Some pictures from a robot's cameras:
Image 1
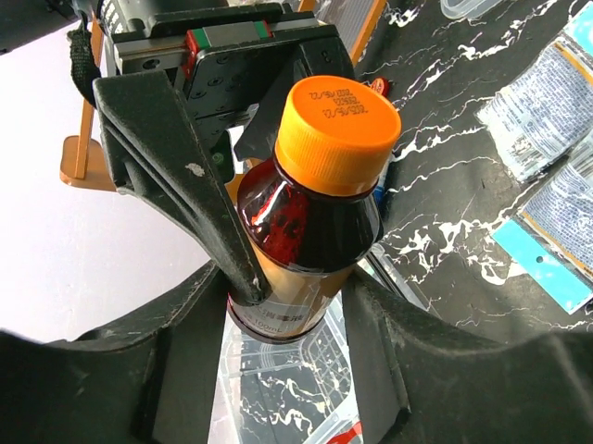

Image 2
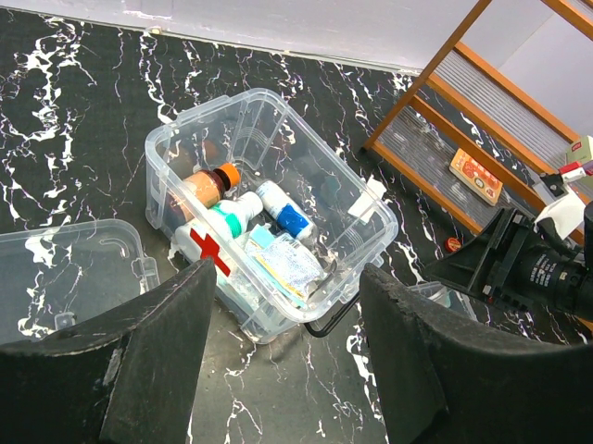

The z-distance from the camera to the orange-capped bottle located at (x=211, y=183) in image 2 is 40.2 cm.
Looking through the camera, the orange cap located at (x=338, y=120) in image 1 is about 8.4 cm away.
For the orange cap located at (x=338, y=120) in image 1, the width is 2.7 cm.
